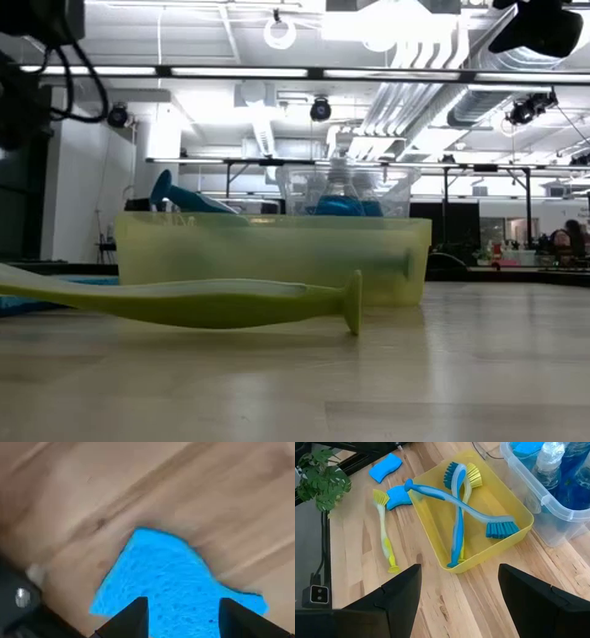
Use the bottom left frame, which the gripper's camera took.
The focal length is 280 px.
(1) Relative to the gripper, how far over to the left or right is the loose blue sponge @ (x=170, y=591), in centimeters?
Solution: 0.6 centimetres to the left
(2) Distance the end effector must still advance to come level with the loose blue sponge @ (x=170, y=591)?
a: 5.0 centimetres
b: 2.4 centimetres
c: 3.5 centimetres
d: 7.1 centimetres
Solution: d
